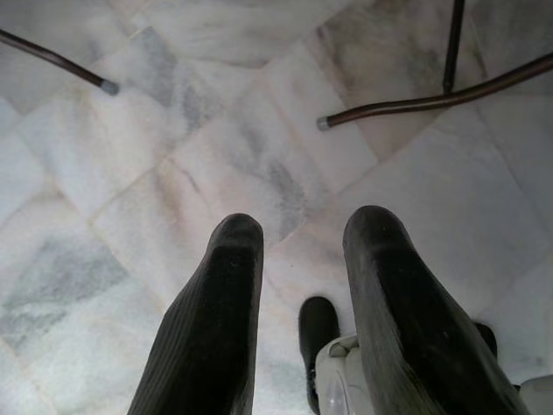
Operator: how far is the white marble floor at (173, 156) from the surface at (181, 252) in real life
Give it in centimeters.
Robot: 18.8 centimetres
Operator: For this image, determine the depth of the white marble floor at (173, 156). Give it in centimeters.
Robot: 69.7 centimetres
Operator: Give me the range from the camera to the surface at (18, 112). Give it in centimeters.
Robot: 74.7 centimetres
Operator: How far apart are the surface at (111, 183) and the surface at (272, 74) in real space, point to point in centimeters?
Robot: 38.3 centimetres
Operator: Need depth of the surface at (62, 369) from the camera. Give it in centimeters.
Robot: 64.5 centimetres
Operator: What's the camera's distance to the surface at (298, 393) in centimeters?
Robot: 62.3 centimetres
